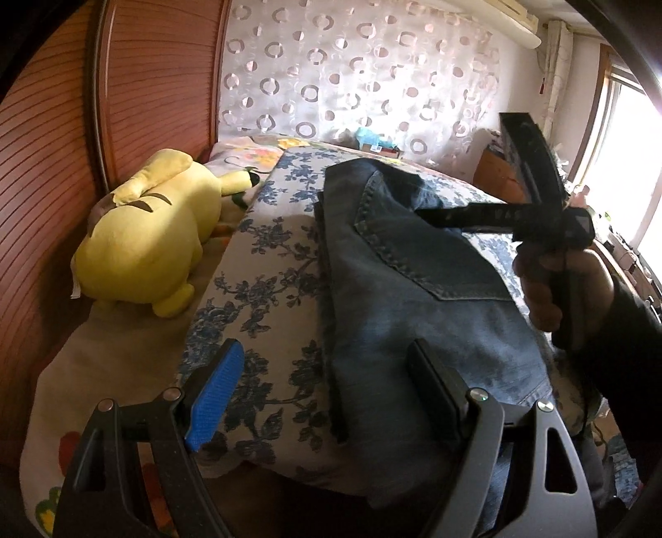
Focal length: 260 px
Give the depth of the wooden dresser located at (497,174) relative to the camera. [centimeters] Return JSON.
Answer:
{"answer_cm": 170.0}
Can you see whether the blue-flowered bedcover located at (265,257) or the spot at pixel (377,303) is farther from the camera? Return JSON.
Answer:
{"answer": "blue-flowered bedcover located at (265,257)"}
From where this photo was taken, how far away is the yellow plush toy located at (149,240)? [centimeters] Return JSON.
Answer:
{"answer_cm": 30.1}
Give me the depth of the spot at pixel (329,94). [centimeters] Return JSON.
Answer:
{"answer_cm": 161.7}
The spot at pixel (183,395) — depth? [centimeters] Return JSON.
Answer:
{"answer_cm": 6.8}
How far off is the spot at pixel (415,397) from whoever took this picture? [centimeters] Return JSON.
Answer:
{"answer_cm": 9.6}
From the camera's point of view, which is nearer: the spot at pixel (254,65) or the spot at pixel (499,318)? Return JSON.
Answer:
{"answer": "spot at pixel (499,318)"}
Has the spot at pixel (137,248) got more than 50 cm of space between it and the camera? Return JSON.
Answer:
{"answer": false}
